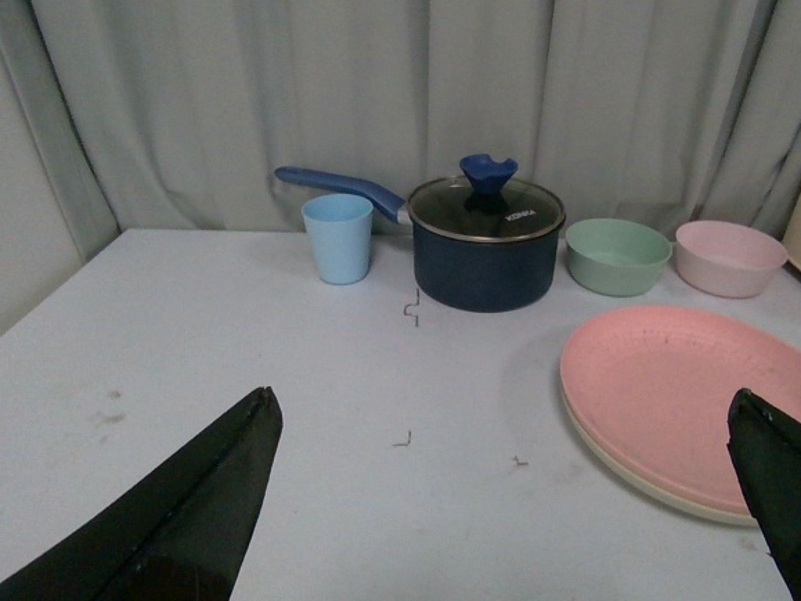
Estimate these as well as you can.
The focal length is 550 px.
Operator: What's the z-distance of the pink plate @ (704, 393) from the camera in centimeters? Round it. Spell it out.
Robot: Forty-seven centimetres
Operator: How much left-right adjustment before the fingers are lined up with the pink plate @ (704, 393) in centimeters? Round it. Spell it out.
Robot: Twenty-two centimetres right
Operator: Tell me whether the hand should shift up or down, as the wrist camera sees it, to point at the pink plate @ (704, 393).
Robot: Down
